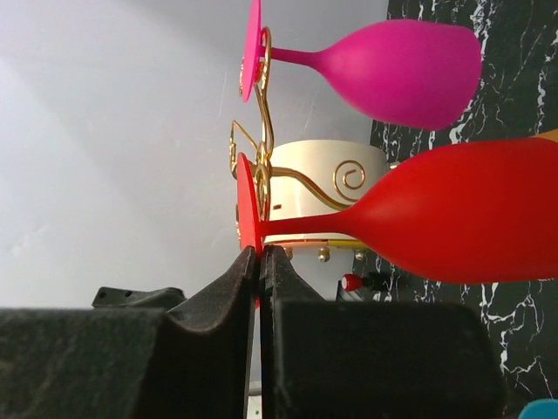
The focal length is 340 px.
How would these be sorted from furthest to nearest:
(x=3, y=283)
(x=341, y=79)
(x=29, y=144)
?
1. (x=3, y=283)
2. (x=29, y=144)
3. (x=341, y=79)

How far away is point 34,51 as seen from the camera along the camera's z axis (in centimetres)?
60.0

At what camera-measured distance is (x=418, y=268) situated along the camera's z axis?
0.577 ft

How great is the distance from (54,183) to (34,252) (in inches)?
5.86

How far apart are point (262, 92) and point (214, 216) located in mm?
547

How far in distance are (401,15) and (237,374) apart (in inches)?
29.28

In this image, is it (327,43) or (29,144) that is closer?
(29,144)

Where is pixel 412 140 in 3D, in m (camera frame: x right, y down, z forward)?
(0.237, -0.129, 0.607)

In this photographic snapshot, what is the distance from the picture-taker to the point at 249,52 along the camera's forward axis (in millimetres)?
235

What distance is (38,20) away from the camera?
590 mm

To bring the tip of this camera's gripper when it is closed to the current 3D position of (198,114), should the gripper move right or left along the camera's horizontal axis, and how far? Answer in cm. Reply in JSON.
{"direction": "left", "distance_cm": 15.6}

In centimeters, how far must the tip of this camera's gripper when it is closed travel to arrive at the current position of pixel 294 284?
5.5

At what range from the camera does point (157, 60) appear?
25.55 inches

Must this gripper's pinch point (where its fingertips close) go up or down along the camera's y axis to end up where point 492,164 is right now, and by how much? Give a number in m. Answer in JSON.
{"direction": "up", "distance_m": 0.039}

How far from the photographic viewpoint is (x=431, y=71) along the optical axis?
243 mm

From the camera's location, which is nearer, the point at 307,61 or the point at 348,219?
the point at 348,219

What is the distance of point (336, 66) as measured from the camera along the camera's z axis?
0.253 m

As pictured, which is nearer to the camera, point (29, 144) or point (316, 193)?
point (316, 193)

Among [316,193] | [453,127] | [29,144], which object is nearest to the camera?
[316,193]

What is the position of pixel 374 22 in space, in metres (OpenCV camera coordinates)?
(0.202, -0.406, 0.724)

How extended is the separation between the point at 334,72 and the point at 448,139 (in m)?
0.346

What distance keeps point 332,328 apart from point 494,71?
1.752 ft

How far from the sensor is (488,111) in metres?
0.452

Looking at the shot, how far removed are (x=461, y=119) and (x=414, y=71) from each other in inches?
12.22

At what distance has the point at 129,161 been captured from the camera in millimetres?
683

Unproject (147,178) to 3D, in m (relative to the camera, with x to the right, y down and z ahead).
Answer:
(-0.269, -0.070, 0.698)

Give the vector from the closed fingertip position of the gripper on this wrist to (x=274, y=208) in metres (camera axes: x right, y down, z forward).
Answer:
(-0.001, -0.024, 0.424)
